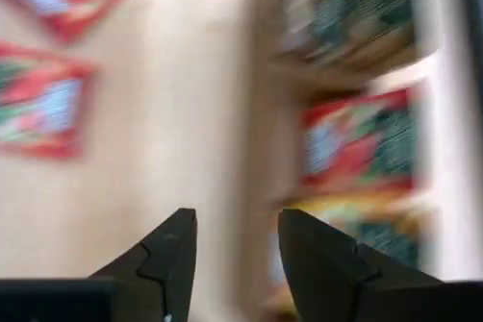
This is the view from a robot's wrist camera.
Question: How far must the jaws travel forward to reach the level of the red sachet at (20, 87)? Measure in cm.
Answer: ~9.4 centimeters

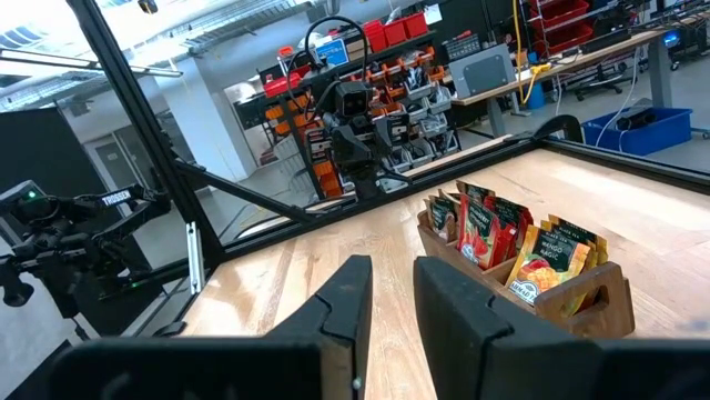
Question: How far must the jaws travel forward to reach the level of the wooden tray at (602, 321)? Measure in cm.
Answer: ~12.1 centimeters

